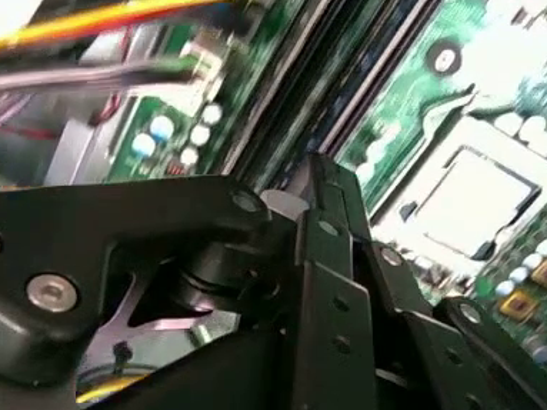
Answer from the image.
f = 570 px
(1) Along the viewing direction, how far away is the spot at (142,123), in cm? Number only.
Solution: 19.9
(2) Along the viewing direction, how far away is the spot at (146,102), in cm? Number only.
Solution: 19.4
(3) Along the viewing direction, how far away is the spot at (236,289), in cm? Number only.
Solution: 11.0
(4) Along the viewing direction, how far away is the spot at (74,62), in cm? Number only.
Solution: 14.3
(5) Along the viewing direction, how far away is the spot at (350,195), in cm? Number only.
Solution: 15.0
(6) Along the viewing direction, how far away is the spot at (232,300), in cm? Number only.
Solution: 11.1
